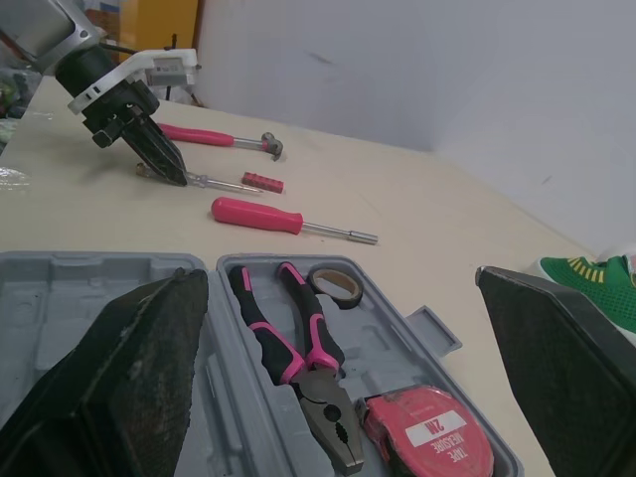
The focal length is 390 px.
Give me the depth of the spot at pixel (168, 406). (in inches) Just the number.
2.8
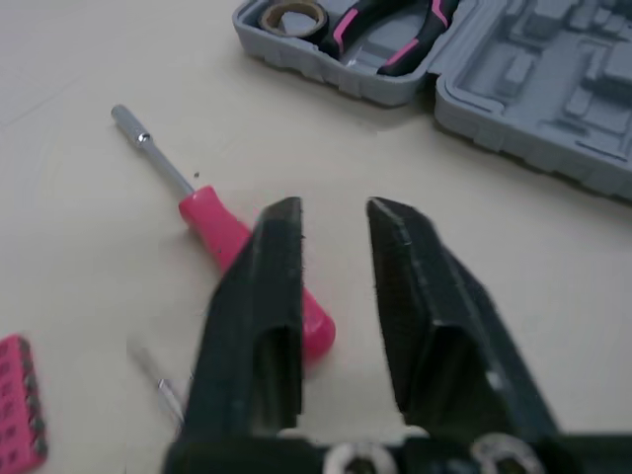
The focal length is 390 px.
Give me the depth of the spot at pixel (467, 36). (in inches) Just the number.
8.4
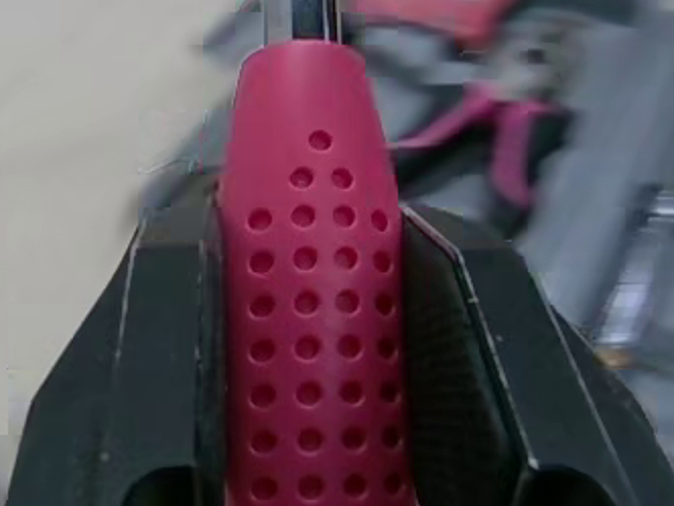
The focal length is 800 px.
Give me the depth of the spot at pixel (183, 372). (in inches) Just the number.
2.3
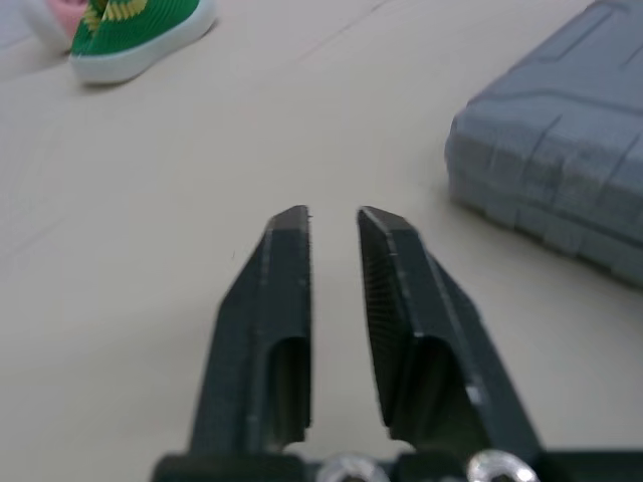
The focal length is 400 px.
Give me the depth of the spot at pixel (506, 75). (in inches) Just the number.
6.8
